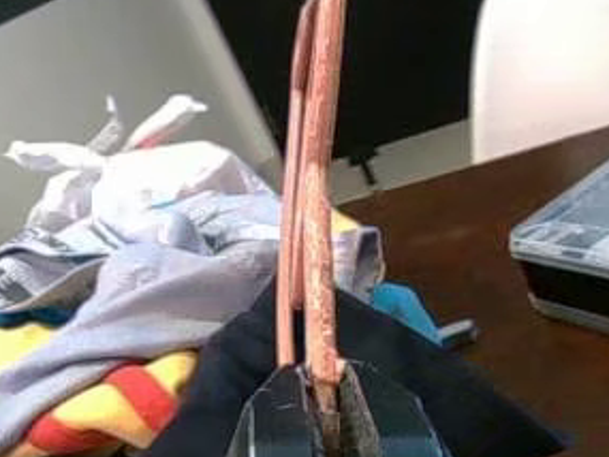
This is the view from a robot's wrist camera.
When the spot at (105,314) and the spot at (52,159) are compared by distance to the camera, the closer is the spot at (105,314).
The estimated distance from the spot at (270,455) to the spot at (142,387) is 21 cm.
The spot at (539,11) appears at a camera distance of 107 cm.
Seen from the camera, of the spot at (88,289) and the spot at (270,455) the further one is the spot at (88,289).
